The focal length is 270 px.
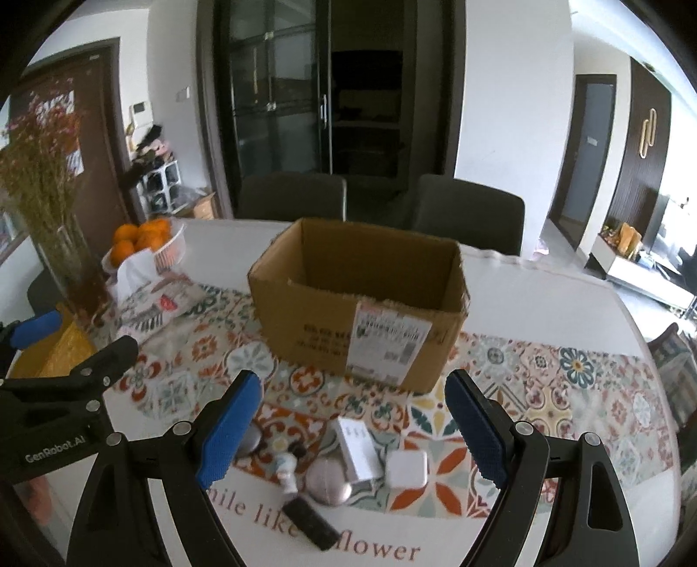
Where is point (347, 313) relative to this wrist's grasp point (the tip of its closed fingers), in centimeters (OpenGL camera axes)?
(-0.6, 2.3, -13.9)

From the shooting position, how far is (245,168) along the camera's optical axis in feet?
5.270

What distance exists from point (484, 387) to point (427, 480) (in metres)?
0.161

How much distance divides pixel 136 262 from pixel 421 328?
1.552 ft

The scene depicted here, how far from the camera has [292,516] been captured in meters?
0.203

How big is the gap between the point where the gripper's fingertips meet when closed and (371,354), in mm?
176

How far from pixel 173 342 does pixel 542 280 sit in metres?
0.804

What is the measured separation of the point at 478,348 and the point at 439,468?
208mm

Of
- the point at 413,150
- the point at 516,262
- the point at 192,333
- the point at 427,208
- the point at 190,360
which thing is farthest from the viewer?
the point at 413,150

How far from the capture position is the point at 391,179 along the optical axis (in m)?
2.353

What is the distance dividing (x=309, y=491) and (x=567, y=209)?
408.0 cm

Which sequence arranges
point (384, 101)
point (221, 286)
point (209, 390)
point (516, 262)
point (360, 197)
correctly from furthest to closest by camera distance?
1. point (360, 197)
2. point (384, 101)
3. point (516, 262)
4. point (221, 286)
5. point (209, 390)

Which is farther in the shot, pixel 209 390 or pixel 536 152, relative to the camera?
pixel 536 152

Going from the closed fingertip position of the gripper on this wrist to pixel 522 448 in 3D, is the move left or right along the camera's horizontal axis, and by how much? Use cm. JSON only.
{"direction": "right", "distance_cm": 5.1}

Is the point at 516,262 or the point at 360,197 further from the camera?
the point at 360,197

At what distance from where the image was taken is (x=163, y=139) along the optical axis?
4.542ft

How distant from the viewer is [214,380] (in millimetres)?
350

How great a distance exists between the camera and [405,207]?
1662mm

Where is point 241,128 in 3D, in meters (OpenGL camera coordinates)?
(-0.730, 1.134, -1.405)

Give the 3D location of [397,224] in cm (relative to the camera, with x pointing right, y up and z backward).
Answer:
(30.7, 51.2, -175.9)

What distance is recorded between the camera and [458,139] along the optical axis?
1.104 metres

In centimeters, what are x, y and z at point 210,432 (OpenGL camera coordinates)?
(-4.6, -4.2, -7.0)

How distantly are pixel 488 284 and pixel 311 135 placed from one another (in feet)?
4.553

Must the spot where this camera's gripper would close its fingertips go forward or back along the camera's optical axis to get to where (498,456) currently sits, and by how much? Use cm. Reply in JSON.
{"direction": "back", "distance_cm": 6.6}

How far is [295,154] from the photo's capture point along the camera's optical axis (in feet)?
4.876

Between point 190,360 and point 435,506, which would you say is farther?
point 190,360

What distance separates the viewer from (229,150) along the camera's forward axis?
150.9 cm
